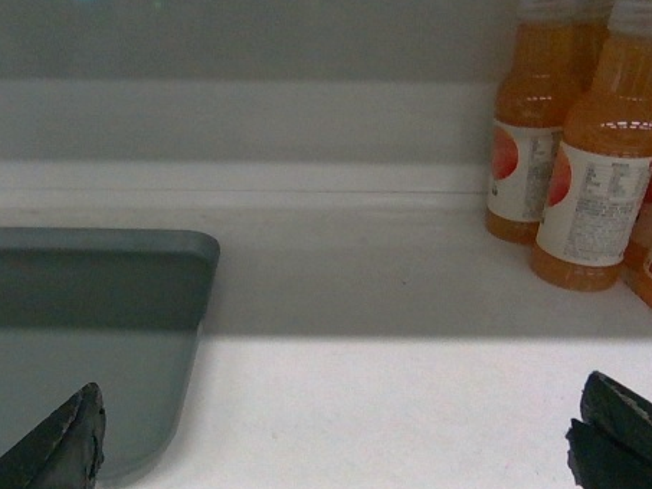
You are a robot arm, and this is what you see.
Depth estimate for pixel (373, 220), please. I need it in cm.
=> I'd say 55.1 centimeters.
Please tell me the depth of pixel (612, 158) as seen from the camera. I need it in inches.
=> I'd say 15.7 inches.
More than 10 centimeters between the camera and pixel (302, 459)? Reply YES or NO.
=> YES
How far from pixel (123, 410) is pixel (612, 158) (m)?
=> I get 0.349 meters.
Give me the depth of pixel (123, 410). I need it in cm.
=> It's 30.7 centimeters away.
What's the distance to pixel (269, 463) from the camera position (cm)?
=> Estimated at 28.5 centimeters.
